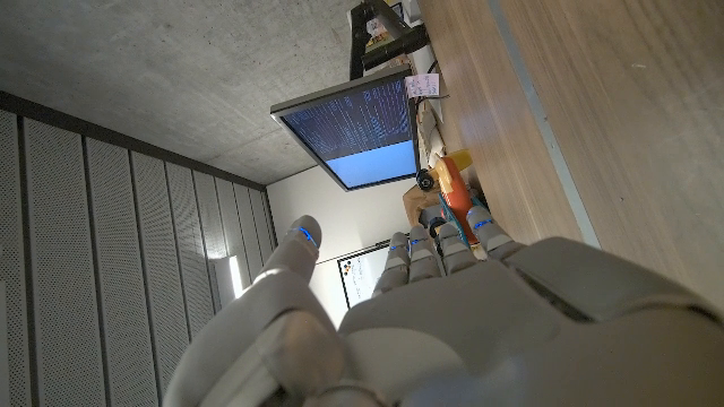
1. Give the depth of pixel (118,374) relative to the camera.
About 1.13 meters
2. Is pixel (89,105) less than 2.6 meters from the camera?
Yes
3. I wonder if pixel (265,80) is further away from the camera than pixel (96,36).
Yes
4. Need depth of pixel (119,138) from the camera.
About 1.46 meters
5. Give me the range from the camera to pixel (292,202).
About 2.54 meters
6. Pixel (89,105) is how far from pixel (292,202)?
About 1.49 meters
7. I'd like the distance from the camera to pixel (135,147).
About 1.53 meters
